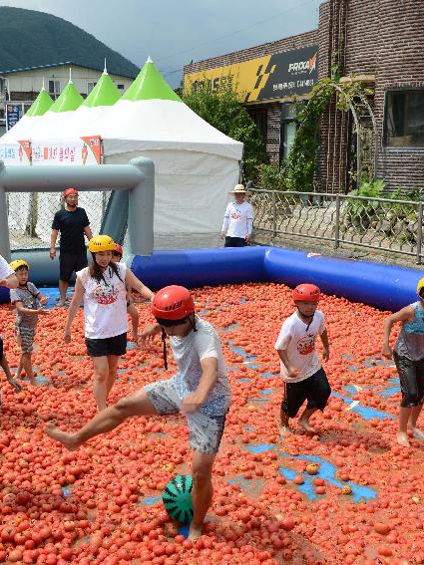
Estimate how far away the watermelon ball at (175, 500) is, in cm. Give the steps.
Opposite edges: (180, 474), (181, 525)
Physical size ≈ 39.3 cm
Size in the image = √((181 − 180)² + (525 − 474)²) = 51 px
Focal length ≈ 700 px
Depth = focal length × physical size / size in the image = 700 × 39.3 / 51 = 539.4 cm
